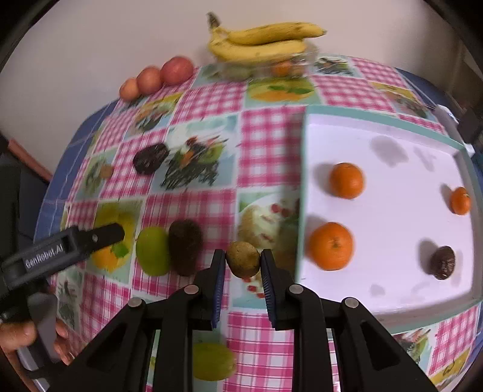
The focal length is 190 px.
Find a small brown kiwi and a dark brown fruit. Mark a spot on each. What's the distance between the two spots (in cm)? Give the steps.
Small brown kiwi: pixel (242, 259), depth ~ 11.5 cm
Dark brown fruit: pixel (184, 246), depth ~ 15.8 cm
Difference in the image plane ~ 5.1 cm
Depth difference = 15.8 - 11.5 = 4.3 cm
Total distance = sqrt(difference in the image plane**2 + depth difference**2) = sqrt(5.1**2 + 4.3**2) = 6.7 cm
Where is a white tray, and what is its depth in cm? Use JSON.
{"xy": [305, 193], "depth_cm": 14.7}
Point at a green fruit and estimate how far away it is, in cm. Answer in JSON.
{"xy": [152, 254], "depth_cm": 15.4}
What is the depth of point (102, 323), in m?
0.162
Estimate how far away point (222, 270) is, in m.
0.105
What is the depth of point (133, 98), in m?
0.366
